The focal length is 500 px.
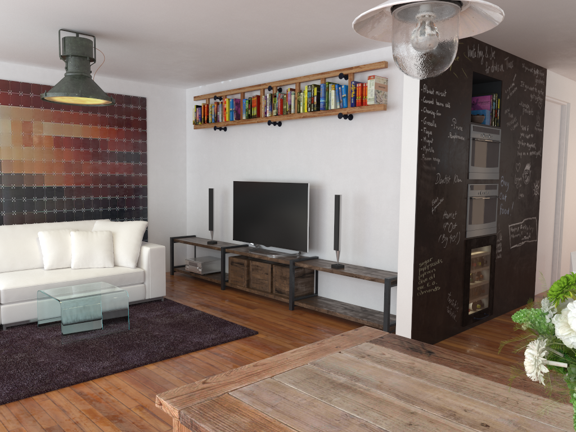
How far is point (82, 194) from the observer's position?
5.96 m

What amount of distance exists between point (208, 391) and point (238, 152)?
15.9 ft

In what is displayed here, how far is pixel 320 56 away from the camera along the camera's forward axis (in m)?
4.86

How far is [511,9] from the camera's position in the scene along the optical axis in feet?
11.3

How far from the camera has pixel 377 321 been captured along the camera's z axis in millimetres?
4333

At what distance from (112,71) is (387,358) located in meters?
5.10

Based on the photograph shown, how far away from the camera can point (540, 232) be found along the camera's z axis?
576 cm

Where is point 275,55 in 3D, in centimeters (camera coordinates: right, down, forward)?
(-12, -156, 484)

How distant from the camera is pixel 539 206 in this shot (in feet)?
17.7

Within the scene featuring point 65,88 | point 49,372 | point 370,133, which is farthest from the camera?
point 370,133

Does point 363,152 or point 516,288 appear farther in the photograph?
point 516,288

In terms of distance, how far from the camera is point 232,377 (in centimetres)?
153

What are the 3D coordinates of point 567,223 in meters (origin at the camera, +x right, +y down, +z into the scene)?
(3.42, 0.09, 6.10)

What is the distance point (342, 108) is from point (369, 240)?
1.26m

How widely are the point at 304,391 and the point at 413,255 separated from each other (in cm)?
249

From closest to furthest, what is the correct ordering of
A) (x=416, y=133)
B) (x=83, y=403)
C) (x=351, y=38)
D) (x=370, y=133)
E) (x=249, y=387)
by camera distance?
(x=249, y=387), (x=83, y=403), (x=416, y=133), (x=351, y=38), (x=370, y=133)

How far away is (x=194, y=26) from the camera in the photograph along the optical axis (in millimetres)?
3929

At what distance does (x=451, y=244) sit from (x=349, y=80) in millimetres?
1763

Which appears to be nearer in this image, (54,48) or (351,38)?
(351,38)

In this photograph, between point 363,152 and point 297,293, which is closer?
point 363,152

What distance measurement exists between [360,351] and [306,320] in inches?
115

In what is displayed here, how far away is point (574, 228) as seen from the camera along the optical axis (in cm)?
629

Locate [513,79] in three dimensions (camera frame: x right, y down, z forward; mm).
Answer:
(2146, -1296, 4741)
